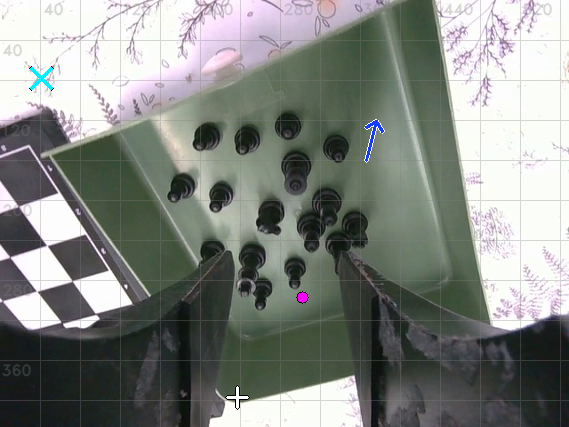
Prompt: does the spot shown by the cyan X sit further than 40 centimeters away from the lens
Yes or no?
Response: no

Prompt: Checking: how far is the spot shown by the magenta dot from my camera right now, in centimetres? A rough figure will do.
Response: 27 centimeters

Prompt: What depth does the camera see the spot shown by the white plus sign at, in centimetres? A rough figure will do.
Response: 24 centimeters

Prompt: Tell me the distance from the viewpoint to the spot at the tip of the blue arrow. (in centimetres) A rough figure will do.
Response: 21 centimeters

